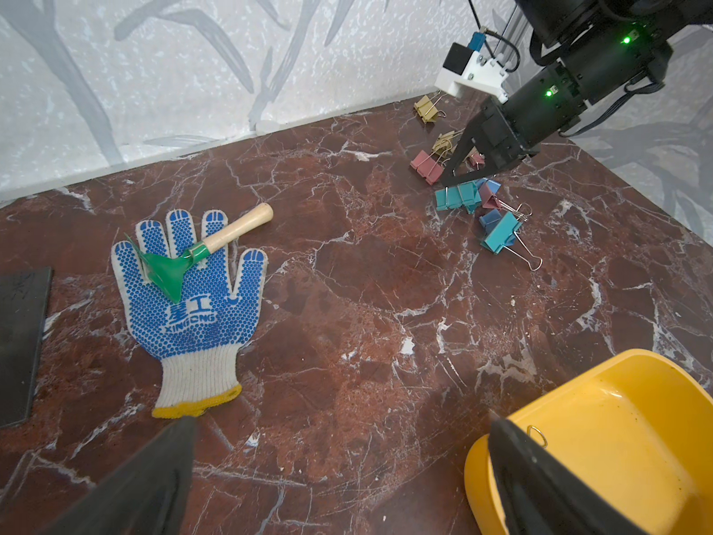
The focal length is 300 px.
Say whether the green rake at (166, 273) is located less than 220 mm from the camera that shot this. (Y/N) N
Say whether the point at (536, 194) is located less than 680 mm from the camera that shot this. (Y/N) Y
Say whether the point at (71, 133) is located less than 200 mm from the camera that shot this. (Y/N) N
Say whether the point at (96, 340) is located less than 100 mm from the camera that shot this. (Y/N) N
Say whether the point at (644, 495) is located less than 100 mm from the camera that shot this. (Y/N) N
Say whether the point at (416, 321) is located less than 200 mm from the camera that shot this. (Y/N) N
